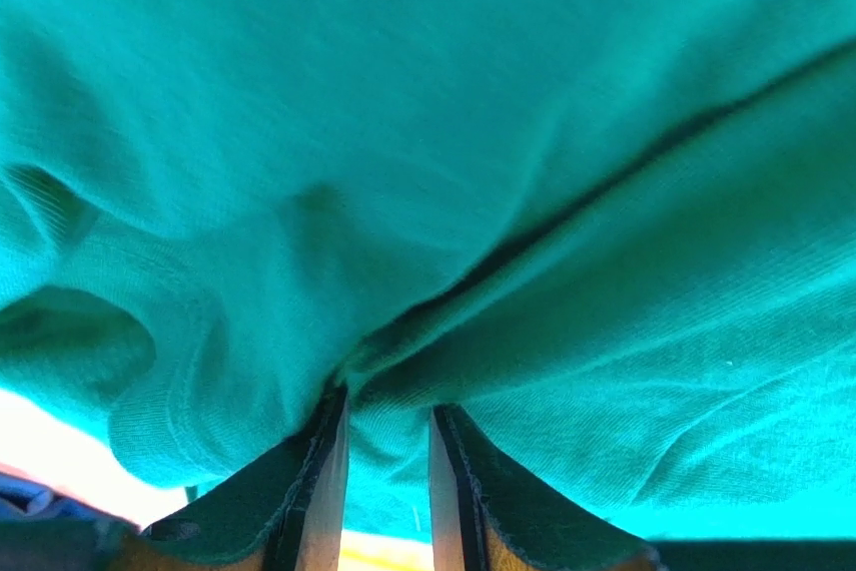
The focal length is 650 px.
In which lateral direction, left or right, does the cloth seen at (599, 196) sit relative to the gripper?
Right for the cloth seen at (599, 196).
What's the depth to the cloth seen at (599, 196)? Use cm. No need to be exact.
The depth is 9 cm.
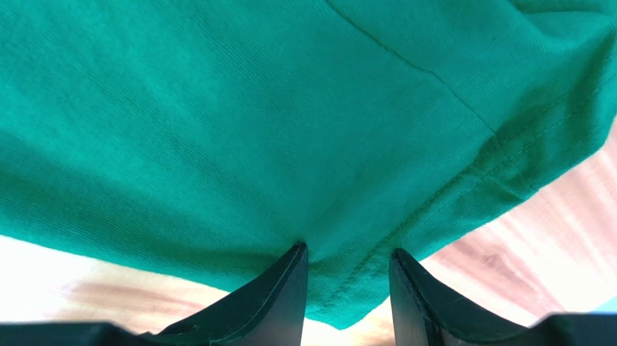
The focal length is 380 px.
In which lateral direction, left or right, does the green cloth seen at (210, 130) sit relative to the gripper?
Left for the green cloth.
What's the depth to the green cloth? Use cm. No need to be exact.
The depth is 11 cm.
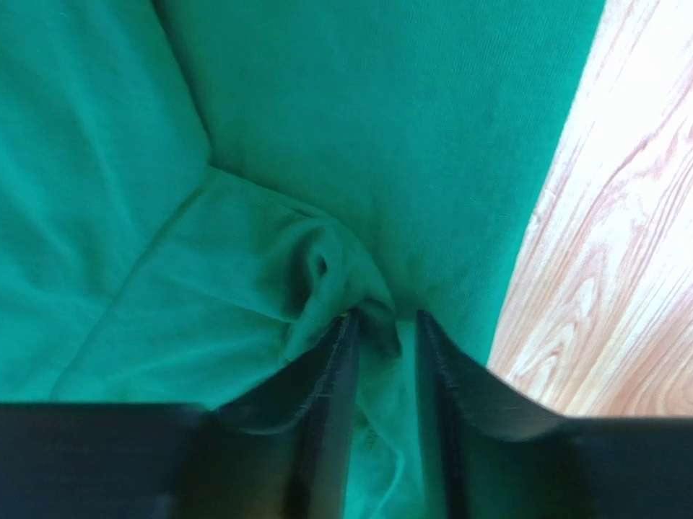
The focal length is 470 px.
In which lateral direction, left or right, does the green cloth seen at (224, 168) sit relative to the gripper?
Left for the green cloth.
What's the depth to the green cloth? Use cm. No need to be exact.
The depth is 13 cm.
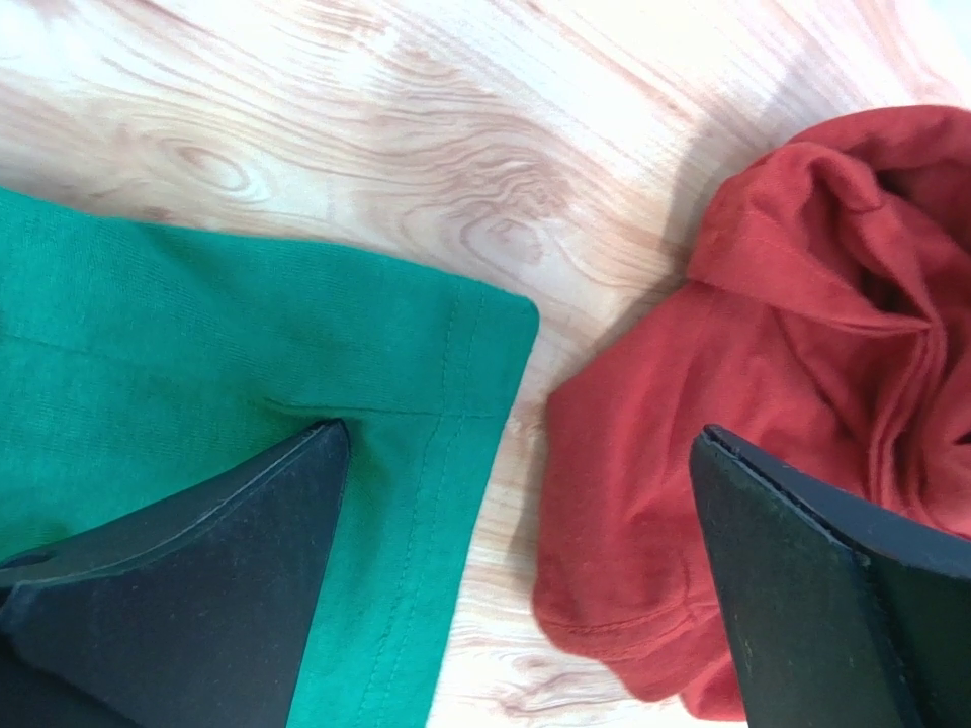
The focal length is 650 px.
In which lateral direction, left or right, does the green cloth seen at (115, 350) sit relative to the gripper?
Left for the green cloth.
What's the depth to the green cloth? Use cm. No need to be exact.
The depth is 12 cm.
